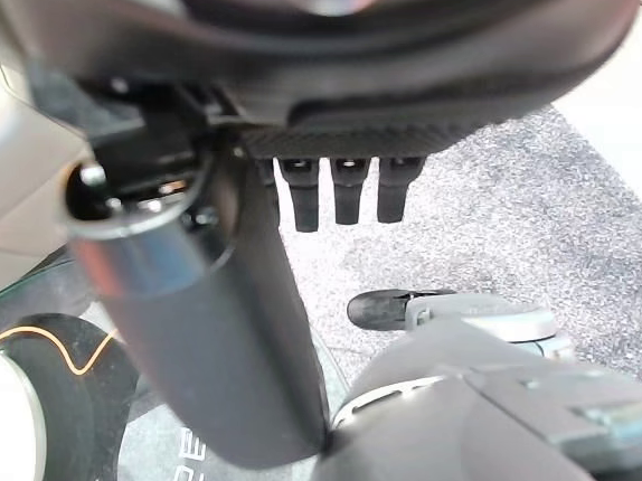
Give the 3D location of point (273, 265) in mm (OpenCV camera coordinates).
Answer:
(-10, 5, 70)

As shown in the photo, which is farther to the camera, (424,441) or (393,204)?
(393,204)

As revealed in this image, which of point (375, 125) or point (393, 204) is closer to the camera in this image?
point (375, 125)

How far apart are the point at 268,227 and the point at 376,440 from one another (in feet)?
0.244

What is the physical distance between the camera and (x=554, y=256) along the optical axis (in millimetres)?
515

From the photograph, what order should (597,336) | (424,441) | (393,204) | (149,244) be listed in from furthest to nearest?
(597,336) → (393,204) → (424,441) → (149,244)

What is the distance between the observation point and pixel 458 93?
58 mm

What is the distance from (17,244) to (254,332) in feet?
2.467

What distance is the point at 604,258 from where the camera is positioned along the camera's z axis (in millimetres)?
498

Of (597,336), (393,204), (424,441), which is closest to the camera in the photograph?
(424,441)

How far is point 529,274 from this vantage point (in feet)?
1.704

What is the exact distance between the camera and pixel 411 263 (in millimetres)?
569

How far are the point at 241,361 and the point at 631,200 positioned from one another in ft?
2.124

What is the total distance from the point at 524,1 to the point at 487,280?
1.792 ft

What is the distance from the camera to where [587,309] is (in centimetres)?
49.1

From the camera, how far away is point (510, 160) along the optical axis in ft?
1.834

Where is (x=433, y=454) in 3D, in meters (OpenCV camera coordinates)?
(0.028, 0.054, 0.084)

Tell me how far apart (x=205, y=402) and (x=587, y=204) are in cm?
62.5

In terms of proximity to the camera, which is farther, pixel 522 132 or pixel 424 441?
pixel 522 132

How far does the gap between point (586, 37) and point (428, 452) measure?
0.093m

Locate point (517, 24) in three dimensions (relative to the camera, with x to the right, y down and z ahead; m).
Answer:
(0.028, -0.031, 0.050)

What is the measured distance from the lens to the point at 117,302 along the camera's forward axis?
0.059 meters

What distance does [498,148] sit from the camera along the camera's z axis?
0.568 metres
